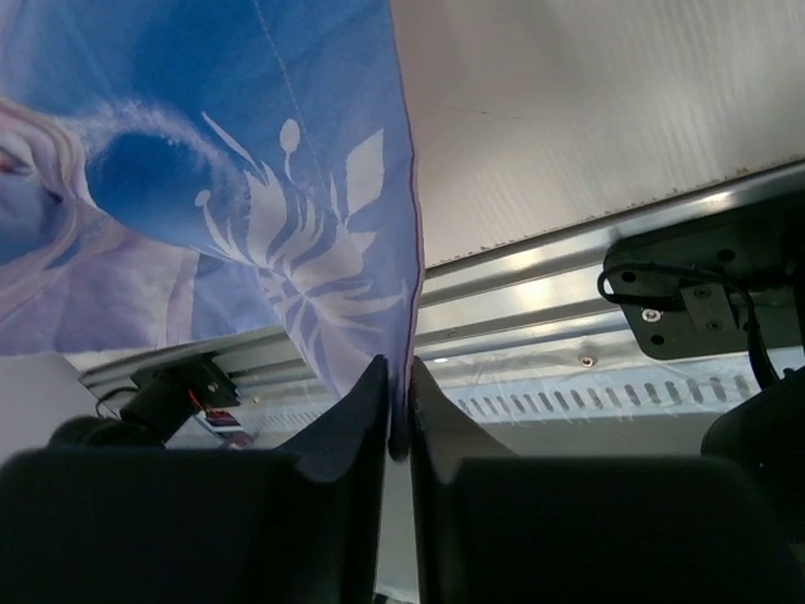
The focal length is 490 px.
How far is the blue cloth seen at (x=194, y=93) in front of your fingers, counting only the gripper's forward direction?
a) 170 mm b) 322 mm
a) 170 mm
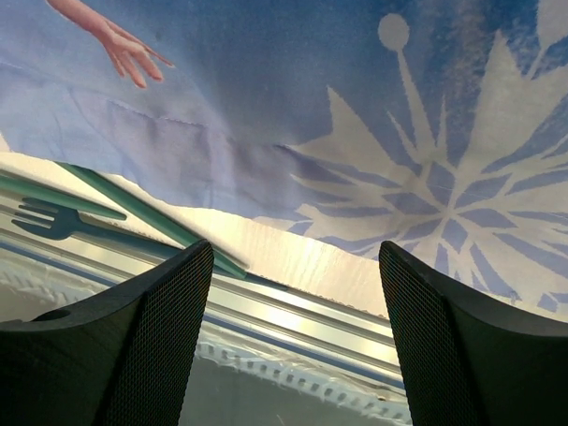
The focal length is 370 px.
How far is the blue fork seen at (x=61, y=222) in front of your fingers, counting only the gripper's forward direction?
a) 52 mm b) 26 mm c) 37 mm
a) 52 mm
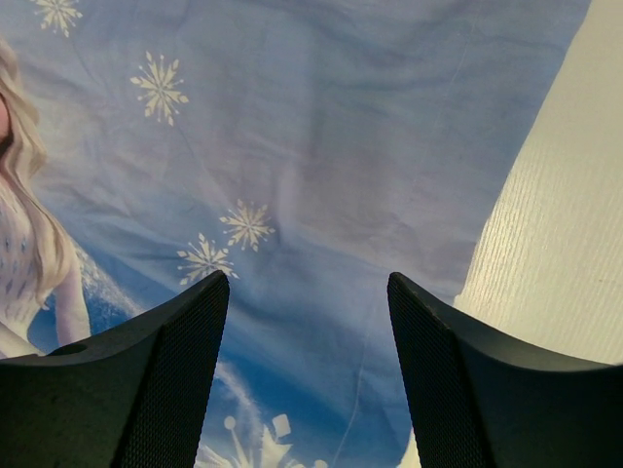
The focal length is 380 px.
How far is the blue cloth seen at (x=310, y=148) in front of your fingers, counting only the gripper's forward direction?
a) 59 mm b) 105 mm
b) 105 mm
